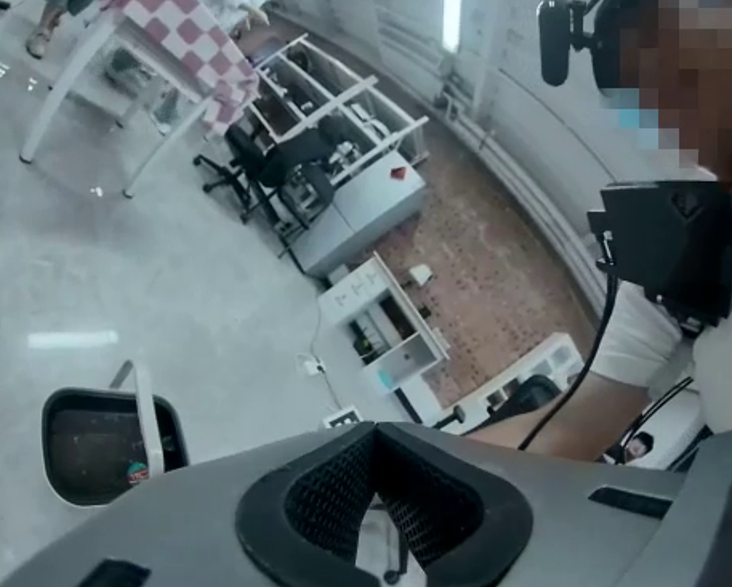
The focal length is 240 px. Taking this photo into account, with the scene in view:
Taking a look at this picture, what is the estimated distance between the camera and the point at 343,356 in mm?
2039

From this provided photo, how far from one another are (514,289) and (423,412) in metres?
1.76

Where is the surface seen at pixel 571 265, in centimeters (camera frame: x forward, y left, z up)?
(227.0, -232.9, 34.7)

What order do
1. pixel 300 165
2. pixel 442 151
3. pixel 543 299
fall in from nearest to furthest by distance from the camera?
pixel 300 165 → pixel 543 299 → pixel 442 151

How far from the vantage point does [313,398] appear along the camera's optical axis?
1.25 meters

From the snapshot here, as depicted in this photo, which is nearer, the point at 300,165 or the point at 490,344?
the point at 300,165

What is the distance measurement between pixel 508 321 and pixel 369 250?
1.82 m

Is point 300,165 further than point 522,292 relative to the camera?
No

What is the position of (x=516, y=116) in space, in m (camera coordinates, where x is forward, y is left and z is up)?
(2.132, -1.672, 2.010)

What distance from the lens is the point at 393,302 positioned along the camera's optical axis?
268.9 cm

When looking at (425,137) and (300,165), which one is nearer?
(300,165)

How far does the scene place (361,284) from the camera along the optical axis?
2.32 metres

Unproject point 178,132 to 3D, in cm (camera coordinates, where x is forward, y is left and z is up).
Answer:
(76.1, 77.5, 68.0)

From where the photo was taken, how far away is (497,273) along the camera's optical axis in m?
2.56

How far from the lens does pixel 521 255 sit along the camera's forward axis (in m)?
2.51

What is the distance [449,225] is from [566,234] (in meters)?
1.29

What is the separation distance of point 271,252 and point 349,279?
0.77 m

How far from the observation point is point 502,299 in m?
2.52

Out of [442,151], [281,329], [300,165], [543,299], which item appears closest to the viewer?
[281,329]

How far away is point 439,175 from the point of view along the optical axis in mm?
2810

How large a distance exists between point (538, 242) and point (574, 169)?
2.989ft

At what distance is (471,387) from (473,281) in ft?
3.93

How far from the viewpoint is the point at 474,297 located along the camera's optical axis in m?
2.59
